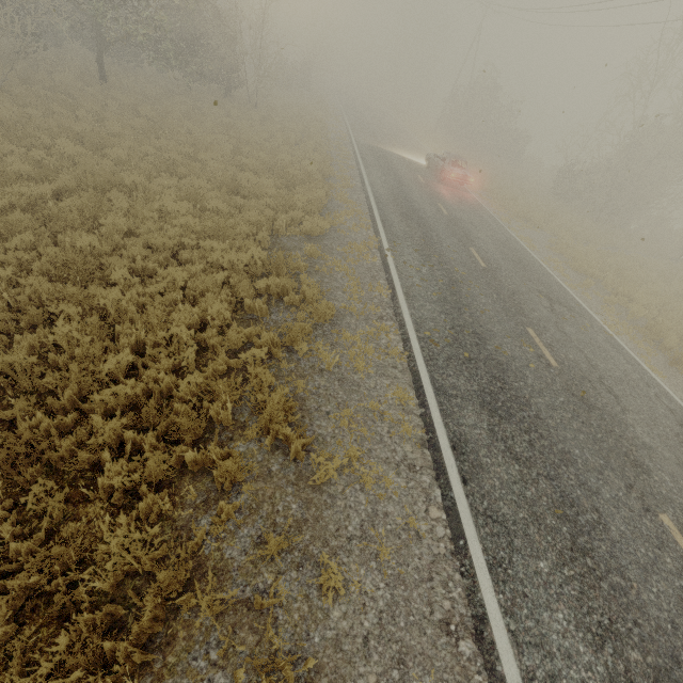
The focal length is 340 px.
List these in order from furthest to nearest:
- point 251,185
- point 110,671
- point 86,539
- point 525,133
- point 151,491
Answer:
point 525,133 → point 251,185 → point 151,491 → point 86,539 → point 110,671

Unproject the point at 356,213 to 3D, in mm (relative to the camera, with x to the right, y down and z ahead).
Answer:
(605, -4986, 13352)

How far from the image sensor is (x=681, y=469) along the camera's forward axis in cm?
668

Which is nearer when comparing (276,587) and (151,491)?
(276,587)

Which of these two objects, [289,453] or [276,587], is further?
[289,453]

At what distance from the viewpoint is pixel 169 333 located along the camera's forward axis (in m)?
5.94

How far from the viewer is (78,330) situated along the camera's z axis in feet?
18.7

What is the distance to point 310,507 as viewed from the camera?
462 cm

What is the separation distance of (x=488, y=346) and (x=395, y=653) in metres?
6.38

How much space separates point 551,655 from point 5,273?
9.83 metres

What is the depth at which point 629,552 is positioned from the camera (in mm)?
5012

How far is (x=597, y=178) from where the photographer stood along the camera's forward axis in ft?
82.5

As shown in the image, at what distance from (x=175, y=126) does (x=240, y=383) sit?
14.9 meters

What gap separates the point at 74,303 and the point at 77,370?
1828 mm

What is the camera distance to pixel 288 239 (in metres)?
10.5

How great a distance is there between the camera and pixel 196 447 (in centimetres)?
498

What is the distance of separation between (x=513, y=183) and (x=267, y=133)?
1971 cm

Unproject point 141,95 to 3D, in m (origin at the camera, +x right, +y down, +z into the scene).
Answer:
(-11.27, -13.85, 19.23)

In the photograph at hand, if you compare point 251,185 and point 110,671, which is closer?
point 110,671

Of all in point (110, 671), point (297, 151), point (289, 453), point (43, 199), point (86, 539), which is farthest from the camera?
point (297, 151)

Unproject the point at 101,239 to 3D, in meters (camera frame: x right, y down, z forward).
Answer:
(-5.20, -2.21, 7.41)

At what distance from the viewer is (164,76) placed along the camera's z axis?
24594 millimetres
